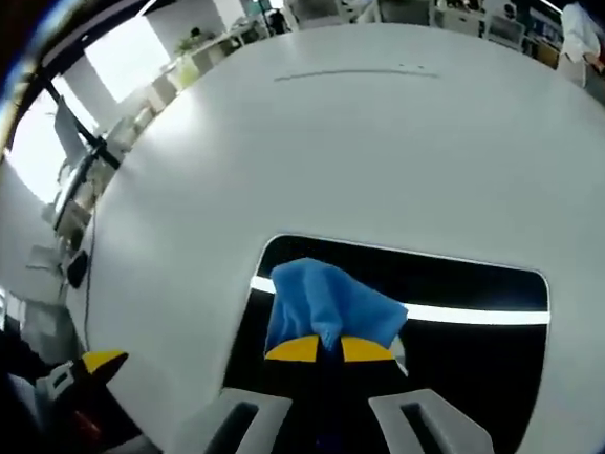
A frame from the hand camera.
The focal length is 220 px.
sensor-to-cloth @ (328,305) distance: 0.113 m.
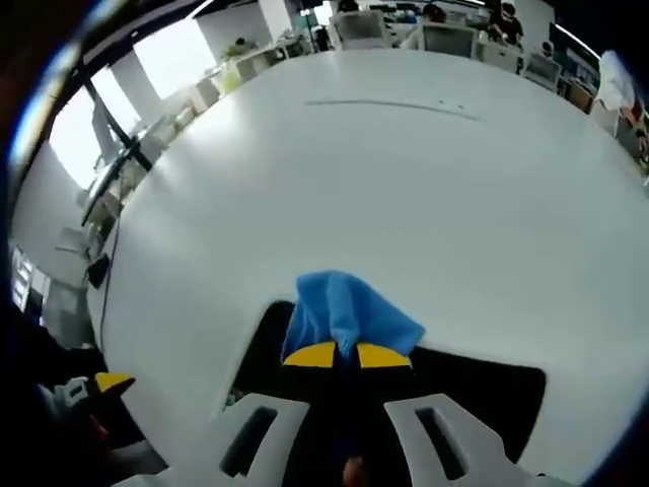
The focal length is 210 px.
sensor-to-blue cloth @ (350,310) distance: 0.117 m.
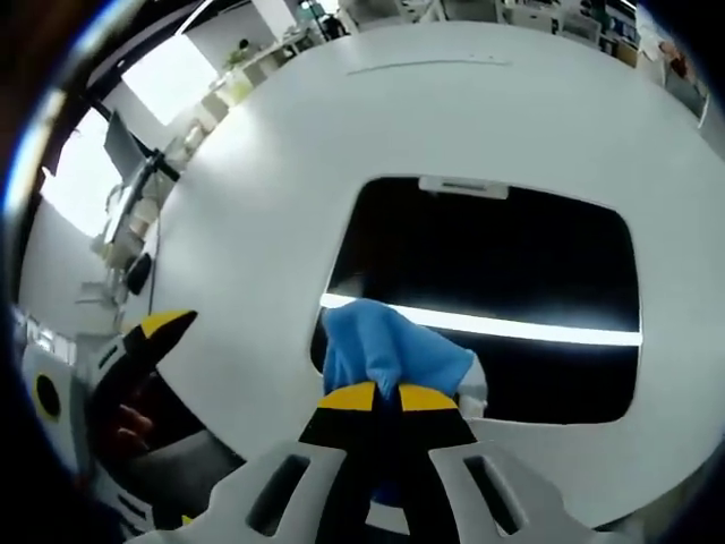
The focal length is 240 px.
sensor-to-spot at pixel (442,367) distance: 0.112 m.
